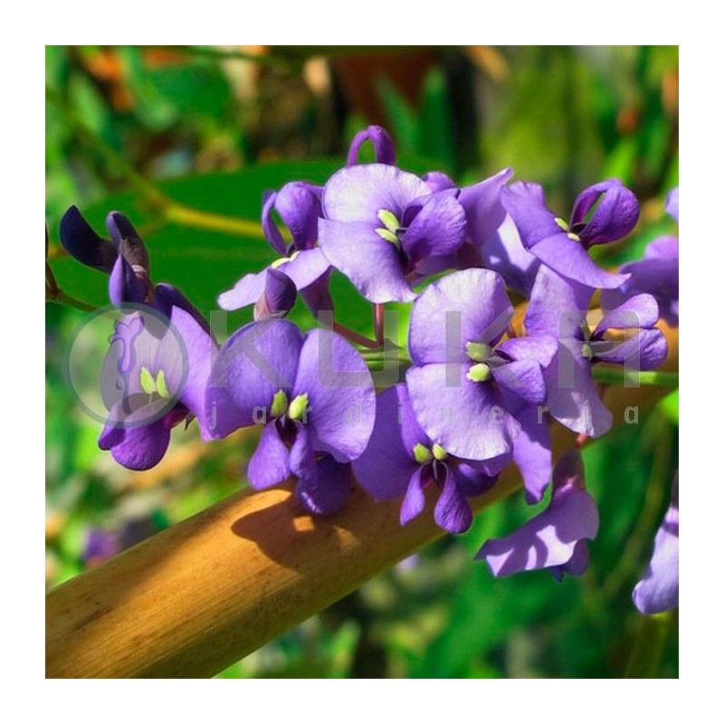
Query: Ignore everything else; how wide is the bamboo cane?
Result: 0.009 m
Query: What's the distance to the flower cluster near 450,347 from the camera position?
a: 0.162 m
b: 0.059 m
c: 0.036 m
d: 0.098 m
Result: d
